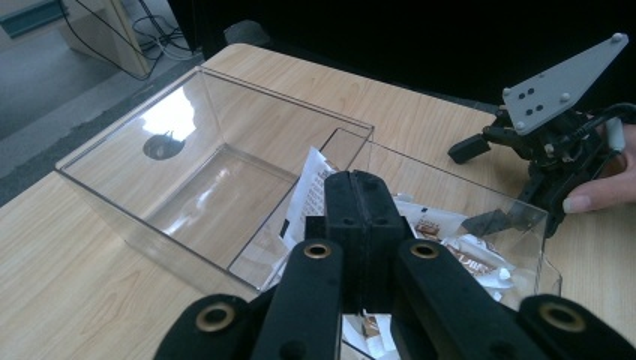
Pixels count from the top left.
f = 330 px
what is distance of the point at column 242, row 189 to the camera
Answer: 36.0 cm
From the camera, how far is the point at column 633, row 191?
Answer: 24.9 cm
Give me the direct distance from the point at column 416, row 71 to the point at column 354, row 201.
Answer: 77.6 cm
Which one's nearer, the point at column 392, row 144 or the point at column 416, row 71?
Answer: the point at column 392, row 144
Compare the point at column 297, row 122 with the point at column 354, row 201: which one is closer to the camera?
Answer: the point at column 354, row 201
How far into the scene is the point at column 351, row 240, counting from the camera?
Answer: 8.1 cm
